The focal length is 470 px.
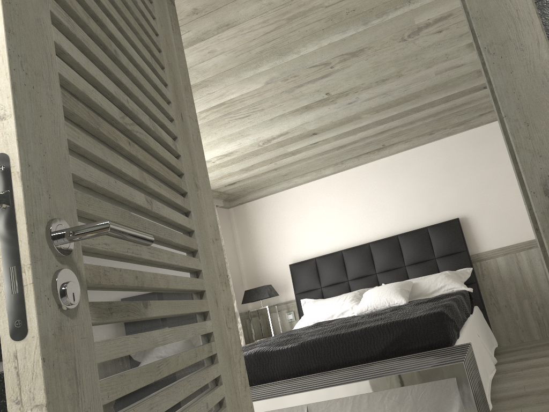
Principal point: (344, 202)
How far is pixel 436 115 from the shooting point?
5476 mm

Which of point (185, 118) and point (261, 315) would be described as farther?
point (261, 315)

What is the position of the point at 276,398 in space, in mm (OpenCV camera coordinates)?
(-401, 1144, 2738)

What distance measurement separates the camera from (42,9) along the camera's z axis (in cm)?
86

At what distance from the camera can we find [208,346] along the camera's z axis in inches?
54.3

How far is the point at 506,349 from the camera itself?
5407 mm

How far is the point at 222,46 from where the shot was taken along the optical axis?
3.09 metres

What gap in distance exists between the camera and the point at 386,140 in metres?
5.97

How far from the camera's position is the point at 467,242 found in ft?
19.4

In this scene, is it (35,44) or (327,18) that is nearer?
(35,44)

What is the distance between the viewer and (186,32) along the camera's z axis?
287 cm

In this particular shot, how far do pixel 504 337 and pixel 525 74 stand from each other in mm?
5100

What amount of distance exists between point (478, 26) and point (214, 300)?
1168mm

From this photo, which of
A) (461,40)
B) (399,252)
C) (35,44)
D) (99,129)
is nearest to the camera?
(35,44)

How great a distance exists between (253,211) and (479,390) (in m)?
4.83

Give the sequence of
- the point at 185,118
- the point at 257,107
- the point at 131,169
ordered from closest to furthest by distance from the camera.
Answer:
the point at 131,169, the point at 185,118, the point at 257,107

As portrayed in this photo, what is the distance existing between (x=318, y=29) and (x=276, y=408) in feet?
7.94

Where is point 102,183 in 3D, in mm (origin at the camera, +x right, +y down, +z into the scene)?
(-484, -37, 936)

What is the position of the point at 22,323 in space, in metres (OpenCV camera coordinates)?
(-0.44, 0.16, 0.63)

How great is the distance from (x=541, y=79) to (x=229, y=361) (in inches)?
50.4

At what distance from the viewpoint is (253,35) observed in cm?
306

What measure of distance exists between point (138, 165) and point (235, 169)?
177 inches

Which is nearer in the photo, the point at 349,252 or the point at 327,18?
the point at 327,18
